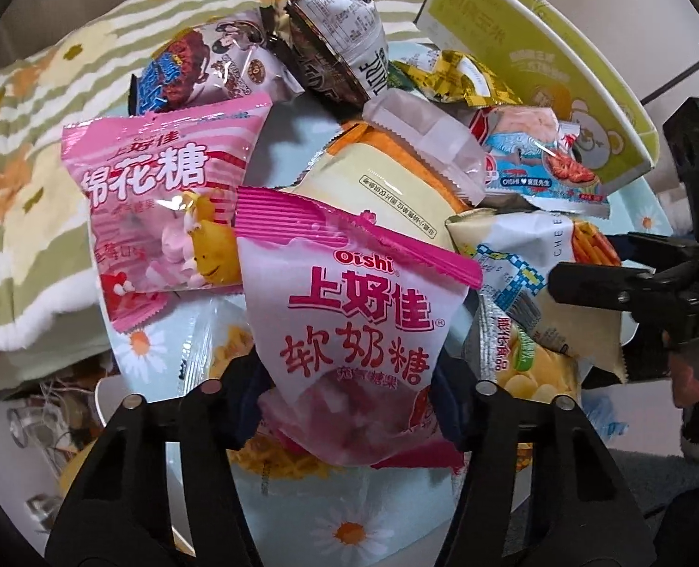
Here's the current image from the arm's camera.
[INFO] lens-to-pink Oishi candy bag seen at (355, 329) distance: 0.086m
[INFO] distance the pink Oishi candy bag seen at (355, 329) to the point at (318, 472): 0.093m
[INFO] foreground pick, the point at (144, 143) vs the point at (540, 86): the point at (144, 143)
